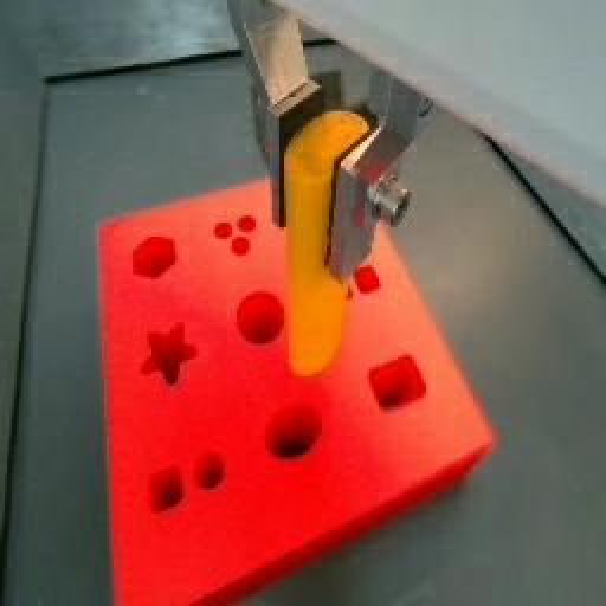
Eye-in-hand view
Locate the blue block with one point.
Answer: blue block not found
Find the depth of the red block seen at <285, 379>.
Answer: 24.7 centimeters
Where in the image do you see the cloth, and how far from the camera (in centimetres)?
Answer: no cloth visible
